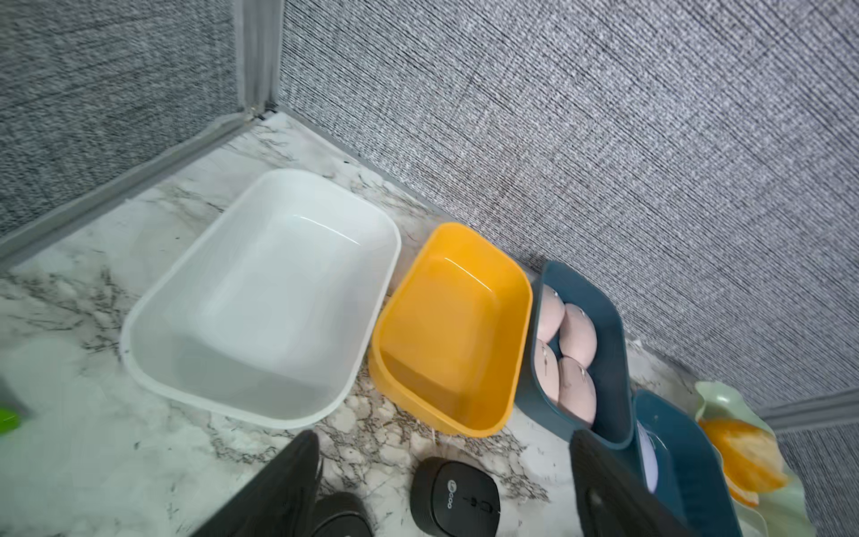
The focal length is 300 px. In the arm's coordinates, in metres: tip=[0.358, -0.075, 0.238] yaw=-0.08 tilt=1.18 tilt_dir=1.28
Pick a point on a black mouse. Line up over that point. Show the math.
Black mouse: at (453, 499)
Where the gripper would land: (315, 492)
Offset right in the image ~ 0.115 m
Offset up in the image ~ -0.003 m
Image right, in the arm's axes = (cos(yaw), sin(yaw)) = (cos(-0.08), sin(-0.08)) = (0.997, -0.080)
Image up, in the arm's axes = (-sin(yaw), cos(yaw)) = (0.080, 0.997)
Move = offset right * image right + offset up * image up = 0.115 * (0.997, -0.080) + (-0.003) * (0.080, 0.997) = (0.114, -0.012) m
Goal = tip + move = (0.358, -0.075) + (0.114, -0.012) = (0.472, -0.087) m
Length of the move = sqrt(0.114**2 + (-0.012)**2) = 0.115 m
Lined up already (within 0.02 m)? 0.115 >= 0.02, so no
